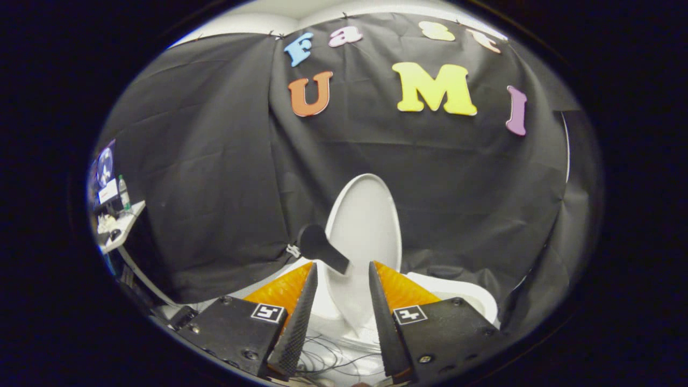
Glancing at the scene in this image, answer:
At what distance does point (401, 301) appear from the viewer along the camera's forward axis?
81mm

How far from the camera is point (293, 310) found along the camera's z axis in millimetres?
70

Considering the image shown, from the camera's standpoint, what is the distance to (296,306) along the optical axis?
75 mm

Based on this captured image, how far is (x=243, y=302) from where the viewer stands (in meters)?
0.061
